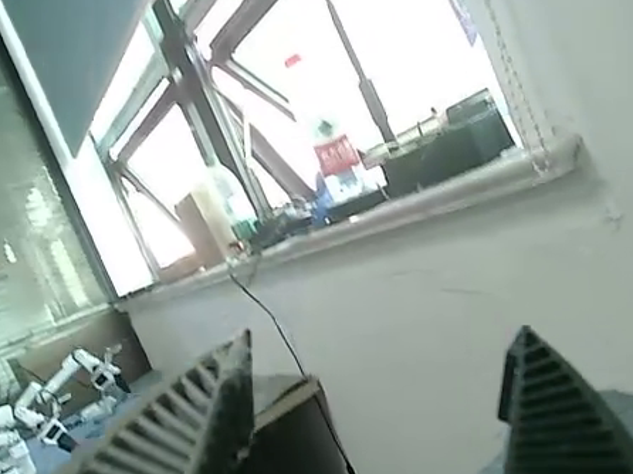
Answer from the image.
- What's the camera's distance to the spot at pixel column 92, row 271? Round it. Reply in plain English.
- The image puts the spot at pixel column 92, row 271 at a depth of 238 cm.
- Distance from the spot at pixel column 12, row 322 to the spot at pixel column 75, row 295? Round it. Reply in plain English.
- Going straight from the spot at pixel column 75, row 295 to the spot at pixel column 12, row 322 covers 23 cm.
- Tell me the distance between the spot at pixel column 29, row 135 and the spot at pixel column 432, row 172. Round it. Reply in plain English.
- Taking depth into account, the spot at pixel column 29, row 135 and the spot at pixel column 432, row 172 are 186 cm apart.
- hey which is further back, the spot at pixel column 75, row 295 or the spot at pixel column 544, row 189
Reply in plain English.
- Of the two, the spot at pixel column 75, row 295 and the spot at pixel column 544, row 189, the farther is the spot at pixel column 75, row 295.
